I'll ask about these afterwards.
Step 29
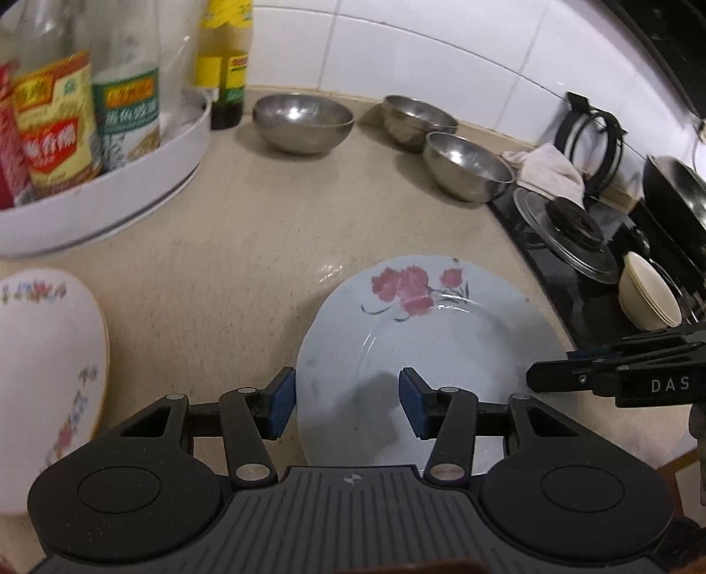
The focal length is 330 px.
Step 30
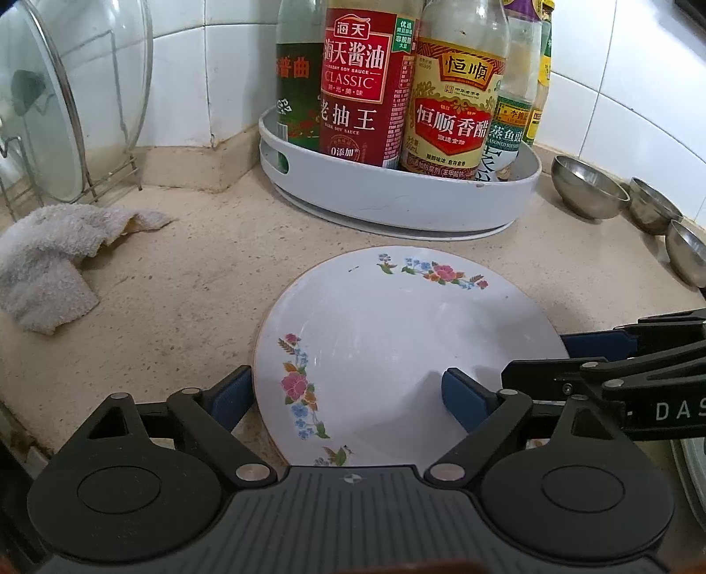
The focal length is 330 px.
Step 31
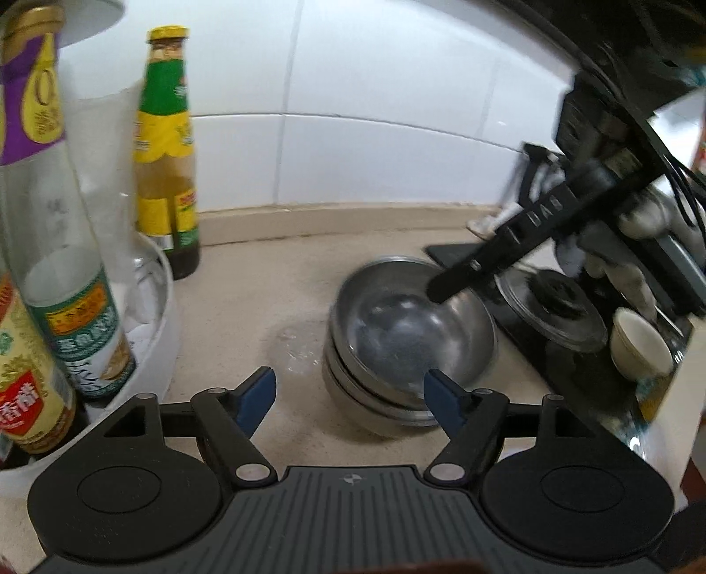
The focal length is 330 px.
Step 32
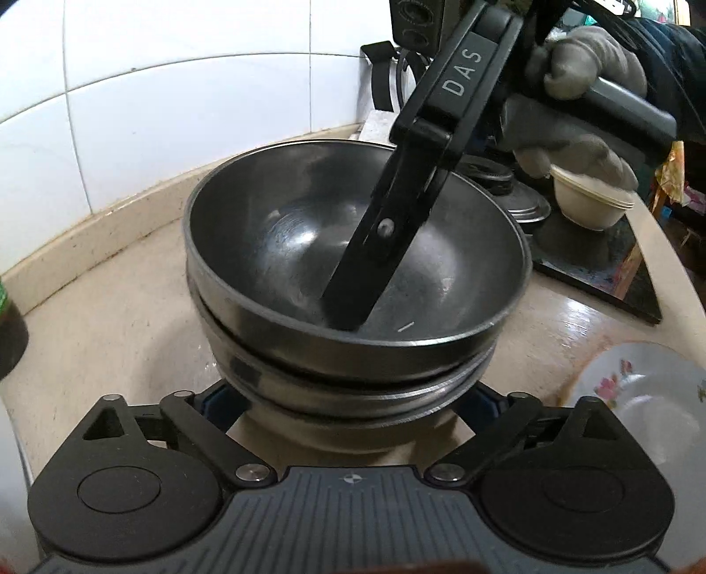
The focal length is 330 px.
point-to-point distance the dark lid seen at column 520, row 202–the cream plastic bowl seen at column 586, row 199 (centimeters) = 7.9
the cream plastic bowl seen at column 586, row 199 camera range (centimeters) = 27.8
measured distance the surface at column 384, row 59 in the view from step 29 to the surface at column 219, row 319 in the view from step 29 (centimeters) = 42.8
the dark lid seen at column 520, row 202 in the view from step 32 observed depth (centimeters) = 32.0
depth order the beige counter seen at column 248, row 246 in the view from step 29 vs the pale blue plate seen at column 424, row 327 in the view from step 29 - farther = beige counter
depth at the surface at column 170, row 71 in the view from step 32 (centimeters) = 22.9
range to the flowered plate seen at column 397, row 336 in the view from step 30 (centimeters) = 17.2
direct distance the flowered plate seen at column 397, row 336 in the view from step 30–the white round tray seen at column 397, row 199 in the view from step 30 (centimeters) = 10.3
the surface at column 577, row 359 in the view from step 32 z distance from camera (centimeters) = 16.4
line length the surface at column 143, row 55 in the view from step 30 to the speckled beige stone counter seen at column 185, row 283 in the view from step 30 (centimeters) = 23.3
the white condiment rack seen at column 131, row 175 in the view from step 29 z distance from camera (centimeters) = 19.0
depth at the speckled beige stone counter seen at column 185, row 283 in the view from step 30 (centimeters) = 20.1
